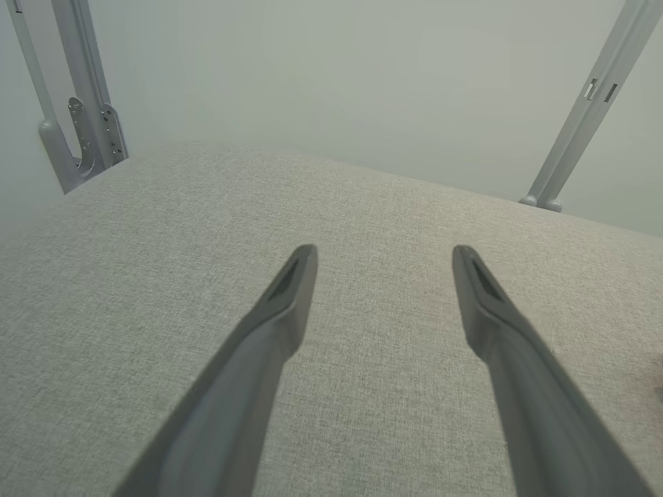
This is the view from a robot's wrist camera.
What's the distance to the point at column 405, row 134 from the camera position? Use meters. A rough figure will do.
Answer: 0.69 meters
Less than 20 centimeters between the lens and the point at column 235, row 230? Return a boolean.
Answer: false
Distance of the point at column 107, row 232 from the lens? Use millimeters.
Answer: 299 millimeters
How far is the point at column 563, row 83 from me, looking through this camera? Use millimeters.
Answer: 564 millimeters
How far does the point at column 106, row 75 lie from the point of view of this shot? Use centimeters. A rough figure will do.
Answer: 76 centimeters
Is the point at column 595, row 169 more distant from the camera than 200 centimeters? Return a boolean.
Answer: false
